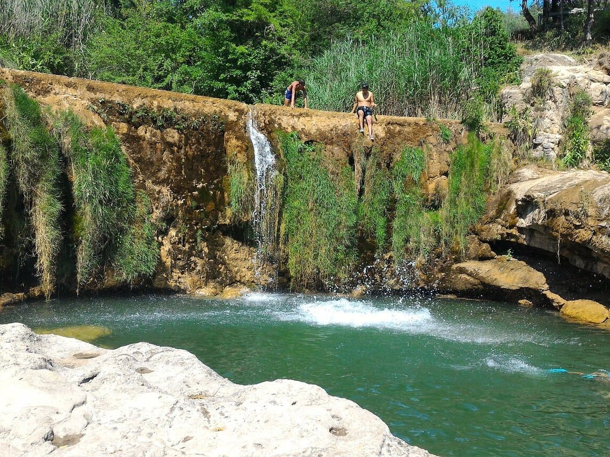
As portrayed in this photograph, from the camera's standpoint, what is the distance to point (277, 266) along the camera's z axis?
11861 mm

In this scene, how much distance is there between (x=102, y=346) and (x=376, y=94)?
976 cm

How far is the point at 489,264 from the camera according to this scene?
1165 centimetres

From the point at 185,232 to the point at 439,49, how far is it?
8.34 meters

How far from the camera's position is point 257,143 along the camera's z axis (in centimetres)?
1191

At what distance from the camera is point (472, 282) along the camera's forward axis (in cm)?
1158

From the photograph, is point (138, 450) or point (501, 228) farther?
point (501, 228)

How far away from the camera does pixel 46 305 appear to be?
9684 mm

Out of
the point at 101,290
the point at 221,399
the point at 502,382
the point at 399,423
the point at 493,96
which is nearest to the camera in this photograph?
the point at 221,399

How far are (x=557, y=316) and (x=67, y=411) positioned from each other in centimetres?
908

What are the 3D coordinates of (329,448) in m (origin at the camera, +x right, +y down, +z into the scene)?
(0.14, 1.24, 3.18)

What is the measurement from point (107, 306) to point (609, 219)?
860 cm

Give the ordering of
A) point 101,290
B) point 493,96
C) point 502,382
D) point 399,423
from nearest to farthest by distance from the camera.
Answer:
point 399,423
point 502,382
point 101,290
point 493,96

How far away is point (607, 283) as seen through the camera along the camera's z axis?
407 inches

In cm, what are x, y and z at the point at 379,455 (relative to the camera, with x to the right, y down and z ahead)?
(42, 128, 319)

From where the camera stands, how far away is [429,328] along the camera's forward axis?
8916 millimetres

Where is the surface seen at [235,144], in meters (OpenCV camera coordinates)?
(-1.44, -1.75, 11.78)

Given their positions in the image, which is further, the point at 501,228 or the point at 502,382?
the point at 501,228

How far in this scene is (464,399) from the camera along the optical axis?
19.4 feet

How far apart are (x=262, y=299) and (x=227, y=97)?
8655 millimetres

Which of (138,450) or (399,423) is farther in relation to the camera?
(399,423)

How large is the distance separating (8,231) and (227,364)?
17.0 feet

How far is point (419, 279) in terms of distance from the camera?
1200 centimetres
